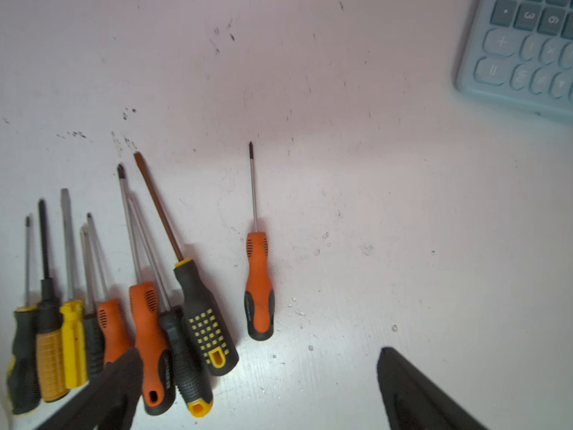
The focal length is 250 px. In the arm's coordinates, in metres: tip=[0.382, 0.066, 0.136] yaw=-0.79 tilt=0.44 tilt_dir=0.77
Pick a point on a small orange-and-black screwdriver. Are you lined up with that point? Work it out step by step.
Small orange-and-black screwdriver: at (258, 291)
Where the gripper would land: (266, 283)
Gap right in the image ≈ -0.007 m
Gap up in the image ≈ -0.006 m
Image right, in the arm's axes = (cos(yaw), sin(yaw)) = (cos(-0.79), sin(-0.79)) = (0.704, -0.710)
Image up, in the arm's axes = (-sin(yaw), cos(yaw)) = (0.710, 0.704)
Move = gap right × image right + gap up × image up = -0.007 × (0.704, -0.710) + (-0.006) × (0.710, 0.704) = (-0.009, 0.001) m
Goal = tip + move = (0.382, 0.066) + (-0.009, 0.001) = (0.373, 0.067) m
Length of the move = √((-0.009)² + 0.001²) = 0.009 m
Lined up (within 0.02 m)? 0.009 < 0.02, so yes
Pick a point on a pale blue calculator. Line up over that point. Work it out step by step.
Pale blue calculator: at (551, 57)
Where the gripper would land: (266, 283)
Gap right in the image ≈ 0.218 m
Gap up in the image ≈ 0.165 m
Image right, in the arm's axes = (cos(yaw), sin(yaw)) = (cos(-0.79), sin(-0.79)) = (0.704, -0.710)
Image up, in the arm's axes = (-sin(yaw), cos(yaw)) = (0.710, 0.704)
Move = gap right × image right + gap up × image up = 0.218 × (0.704, -0.710) + 0.165 × (0.710, 0.704) = (0.271, -0.039) m
Goal = tip + move = (0.382, 0.066) + (0.271, -0.039) = (0.653, 0.027) m
Length of the move = √(0.271² + (-0.039)²) = 0.274 m
Lined up already (within 0.02 m)? 0.274 ≥ 0.02, so no
